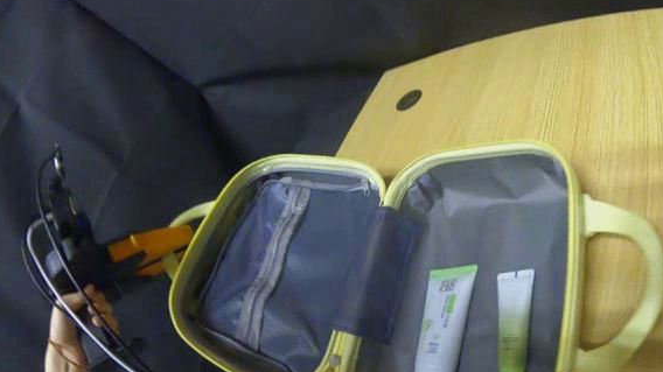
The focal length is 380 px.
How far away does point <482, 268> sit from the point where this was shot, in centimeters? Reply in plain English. Point <482, 268> appears at a camera distance of 33.3 centimeters.
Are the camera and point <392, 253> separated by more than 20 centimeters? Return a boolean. true
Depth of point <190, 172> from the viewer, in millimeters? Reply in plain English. Point <190, 172> appears at a camera distance of 951 millimeters.
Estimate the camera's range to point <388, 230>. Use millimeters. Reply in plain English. Looking through the camera, point <388, 230> is about 388 millimeters away.
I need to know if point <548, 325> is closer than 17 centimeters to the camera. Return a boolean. false
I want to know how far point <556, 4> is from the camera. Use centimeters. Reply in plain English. Measured from the camera, point <556, 4> is 42.8 centimeters away.
